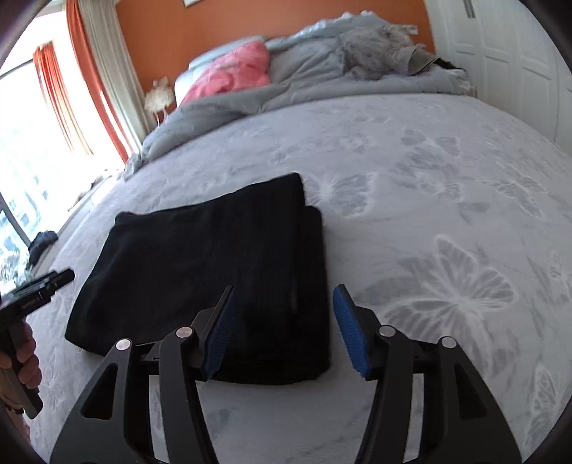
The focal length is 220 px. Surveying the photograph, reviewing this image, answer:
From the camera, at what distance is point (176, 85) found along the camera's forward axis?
4.256 feet

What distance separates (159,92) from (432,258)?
214.4 centimetres

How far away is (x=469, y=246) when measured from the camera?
158 mm

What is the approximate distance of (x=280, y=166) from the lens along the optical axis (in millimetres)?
365

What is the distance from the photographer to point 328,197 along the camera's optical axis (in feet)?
0.877

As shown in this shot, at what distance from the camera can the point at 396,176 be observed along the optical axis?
0.875 ft

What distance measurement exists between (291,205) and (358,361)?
15.5cm

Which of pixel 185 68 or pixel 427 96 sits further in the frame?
pixel 185 68

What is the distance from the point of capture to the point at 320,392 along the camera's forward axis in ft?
0.378

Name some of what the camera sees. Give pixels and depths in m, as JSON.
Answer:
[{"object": "pants", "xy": [215, 268], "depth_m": 0.185}]

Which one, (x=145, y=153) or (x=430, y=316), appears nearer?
(x=430, y=316)

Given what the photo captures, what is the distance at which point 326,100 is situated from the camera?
28.16 inches

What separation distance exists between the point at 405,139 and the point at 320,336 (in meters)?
0.387

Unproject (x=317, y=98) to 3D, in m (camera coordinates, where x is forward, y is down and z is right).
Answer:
(0.745, -0.521, 0.133)

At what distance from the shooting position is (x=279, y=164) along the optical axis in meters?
0.373

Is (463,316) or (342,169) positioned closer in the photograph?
(463,316)

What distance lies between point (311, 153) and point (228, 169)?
16.7 cm

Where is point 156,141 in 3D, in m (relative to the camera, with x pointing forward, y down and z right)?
(0.759, -0.380, -0.541)
